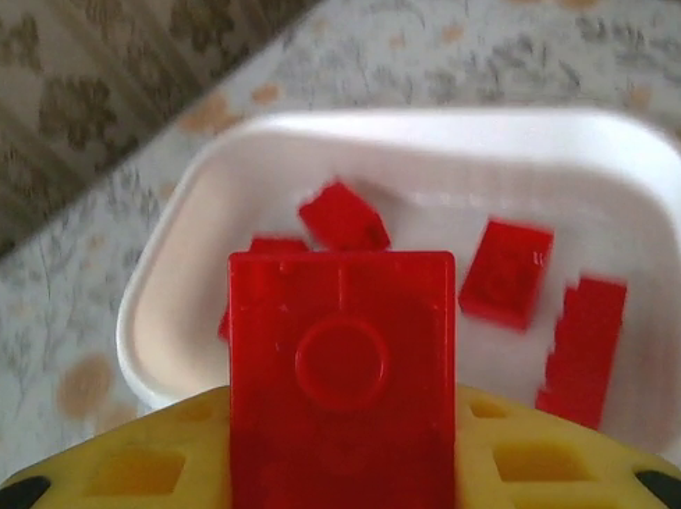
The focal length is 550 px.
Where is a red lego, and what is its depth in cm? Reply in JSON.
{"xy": [344, 334], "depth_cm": 7.2}
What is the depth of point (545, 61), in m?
0.35
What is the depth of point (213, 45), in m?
0.52
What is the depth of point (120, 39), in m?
0.46
